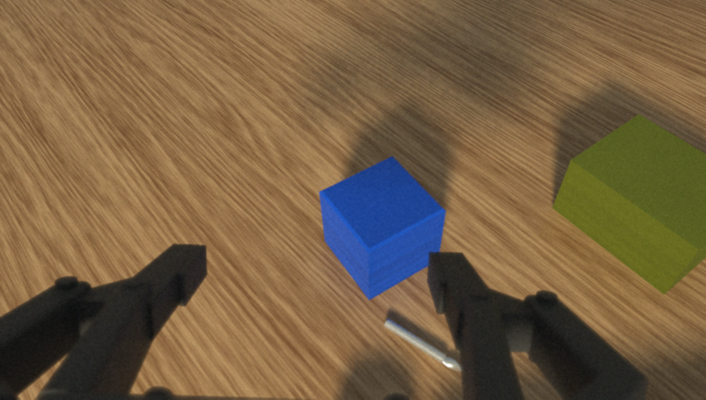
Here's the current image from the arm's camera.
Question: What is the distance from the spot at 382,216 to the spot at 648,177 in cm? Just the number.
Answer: 11.5

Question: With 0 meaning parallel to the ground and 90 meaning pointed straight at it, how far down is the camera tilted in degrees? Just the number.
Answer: 50

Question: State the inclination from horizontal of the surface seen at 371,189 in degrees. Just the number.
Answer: 0

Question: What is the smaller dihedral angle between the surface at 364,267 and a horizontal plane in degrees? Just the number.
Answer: 90

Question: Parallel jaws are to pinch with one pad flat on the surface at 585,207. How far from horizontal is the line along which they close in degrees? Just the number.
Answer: 0

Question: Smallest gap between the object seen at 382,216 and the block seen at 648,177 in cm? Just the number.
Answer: 6.5

